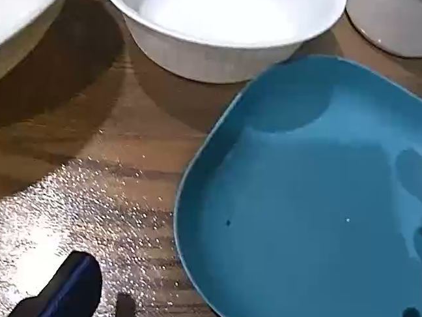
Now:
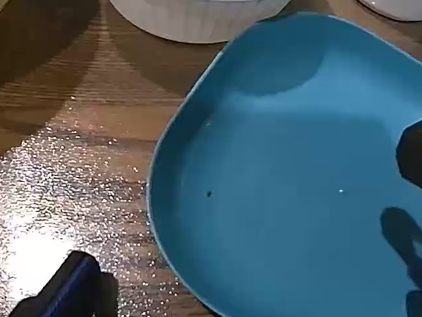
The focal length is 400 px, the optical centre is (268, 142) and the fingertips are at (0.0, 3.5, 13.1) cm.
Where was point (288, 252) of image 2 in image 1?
[302, 275]
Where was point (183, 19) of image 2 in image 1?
[204, 62]
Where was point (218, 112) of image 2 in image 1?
[238, 147]
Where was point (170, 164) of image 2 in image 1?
[195, 194]
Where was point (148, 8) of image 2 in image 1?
[172, 51]
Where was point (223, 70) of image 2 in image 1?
[243, 109]
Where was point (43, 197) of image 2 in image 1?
[74, 223]
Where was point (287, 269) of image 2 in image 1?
[300, 291]
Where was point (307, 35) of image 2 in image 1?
[320, 75]
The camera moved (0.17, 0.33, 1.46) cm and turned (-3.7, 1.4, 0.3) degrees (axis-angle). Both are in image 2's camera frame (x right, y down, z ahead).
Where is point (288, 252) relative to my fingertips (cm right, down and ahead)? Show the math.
Match in image 1: (302, 275)
Lens distortion: small
With the camera's turn undone = (302, 275) rotated by (3.7, -1.4, -0.3) degrees = (292, 247)
Shift in y = 247 - 252 = -5 px, too small to triangulate
Depth: about 13.7 cm
Right of the camera = (x - centre x) * depth / focal length = (288 - 268) * 13.7 / 400 = 0.7 cm
Down from the camera = (y - centre y) * depth / focal length = (252 - 142) * 13.7 / 400 = 3.8 cm
From the fingertips = (right, down, depth) - fingertips = (0.7, 3.8, 13.7) - (0.0, 3.5, 13.1) = (0.7, 0.3, 0.6) cm
Between the fingers? maybe
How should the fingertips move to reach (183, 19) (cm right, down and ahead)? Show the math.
Match in image 1: (204, 62)
Lens distortion: too large to triangulate
Depth: about 14.1 cm
Right of the camera: about -3.2 cm
Down from the camera: about -4.6 cm
From the fingertips = (right, down, depth) - fingertips = (-3.2, -4.6, 14.1) - (0.0, 3.5, 13.1) = (-3.2, -8.1, 1.0) cm
Between the fingers? no
